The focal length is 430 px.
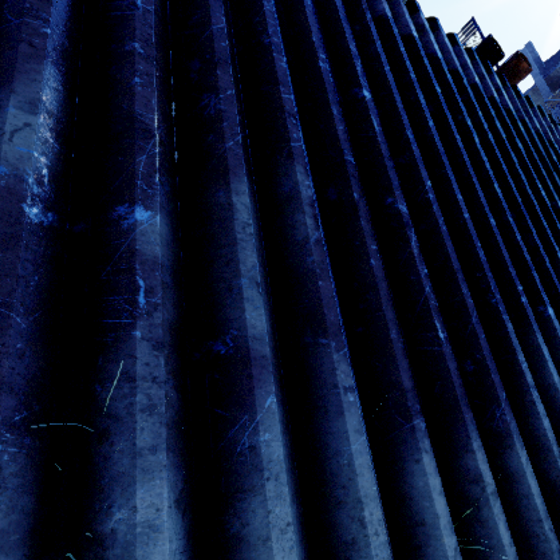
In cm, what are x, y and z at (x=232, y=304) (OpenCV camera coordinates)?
(-22, 13, 213)

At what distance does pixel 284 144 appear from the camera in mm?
2993

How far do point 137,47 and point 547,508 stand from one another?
13.2 feet

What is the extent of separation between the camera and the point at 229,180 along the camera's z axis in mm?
2489

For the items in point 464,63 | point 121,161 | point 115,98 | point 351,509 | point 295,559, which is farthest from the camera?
point 464,63

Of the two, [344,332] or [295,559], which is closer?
[295,559]

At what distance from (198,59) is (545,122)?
8232 millimetres

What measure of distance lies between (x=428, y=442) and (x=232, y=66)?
109 inches

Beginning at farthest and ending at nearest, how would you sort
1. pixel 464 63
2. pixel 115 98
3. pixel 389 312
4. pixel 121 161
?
1. pixel 464 63
2. pixel 389 312
3. pixel 115 98
4. pixel 121 161

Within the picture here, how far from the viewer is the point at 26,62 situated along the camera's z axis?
7.04 feet

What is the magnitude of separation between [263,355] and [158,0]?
2494 millimetres

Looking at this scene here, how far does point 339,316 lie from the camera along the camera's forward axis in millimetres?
2466

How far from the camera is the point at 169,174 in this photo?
93.8 inches

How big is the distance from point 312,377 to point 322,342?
0.65ft

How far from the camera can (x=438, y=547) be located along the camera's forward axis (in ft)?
6.68

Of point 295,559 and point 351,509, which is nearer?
point 295,559

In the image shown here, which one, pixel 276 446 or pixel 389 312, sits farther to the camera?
pixel 389 312

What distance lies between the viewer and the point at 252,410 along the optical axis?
6.15 ft

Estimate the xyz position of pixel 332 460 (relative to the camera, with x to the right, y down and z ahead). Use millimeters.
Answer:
(264, 882, 2022)

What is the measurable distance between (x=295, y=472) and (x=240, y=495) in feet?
1.07

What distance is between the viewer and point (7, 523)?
1331mm

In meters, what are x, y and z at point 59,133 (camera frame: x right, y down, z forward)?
(-1.00, -0.67, 2.15)

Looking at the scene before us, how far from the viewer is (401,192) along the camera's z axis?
3.52 meters
